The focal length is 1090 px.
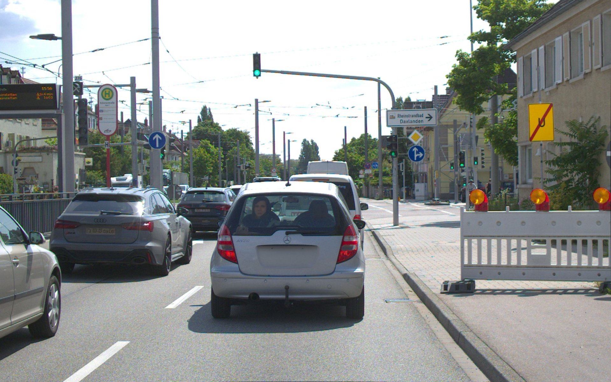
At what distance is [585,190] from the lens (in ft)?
90.4

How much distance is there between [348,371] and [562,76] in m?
25.5

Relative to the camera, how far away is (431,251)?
2421 centimetres

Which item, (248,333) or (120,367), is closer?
(120,367)

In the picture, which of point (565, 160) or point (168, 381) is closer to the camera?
point (168, 381)

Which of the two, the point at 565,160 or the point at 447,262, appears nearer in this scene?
the point at 447,262

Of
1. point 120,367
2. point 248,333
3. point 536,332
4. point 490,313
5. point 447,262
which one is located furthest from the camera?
point 447,262

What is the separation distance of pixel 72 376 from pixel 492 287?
7881 millimetres

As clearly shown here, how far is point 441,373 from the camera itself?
9081mm

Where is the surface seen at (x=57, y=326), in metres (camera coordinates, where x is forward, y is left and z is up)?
(10.62, 2.40, -1.35)

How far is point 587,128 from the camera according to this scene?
27.6 meters

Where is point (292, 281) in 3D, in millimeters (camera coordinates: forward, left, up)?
(11756, 119, -1010)

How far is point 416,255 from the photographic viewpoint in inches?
939

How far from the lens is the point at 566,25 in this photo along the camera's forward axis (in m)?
31.3

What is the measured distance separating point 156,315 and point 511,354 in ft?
16.6

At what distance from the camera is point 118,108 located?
29413 mm

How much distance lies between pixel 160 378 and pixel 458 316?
453cm

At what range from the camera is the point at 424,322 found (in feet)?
40.8

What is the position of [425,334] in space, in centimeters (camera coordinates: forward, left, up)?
(1150, -129, -154)

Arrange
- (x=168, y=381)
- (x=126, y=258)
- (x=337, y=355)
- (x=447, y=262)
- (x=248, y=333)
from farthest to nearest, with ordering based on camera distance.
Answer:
(x=447, y=262), (x=126, y=258), (x=248, y=333), (x=337, y=355), (x=168, y=381)

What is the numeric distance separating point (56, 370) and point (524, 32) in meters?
33.1

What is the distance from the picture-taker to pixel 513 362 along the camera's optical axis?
29.3 feet

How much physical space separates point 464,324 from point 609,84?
17.5 m
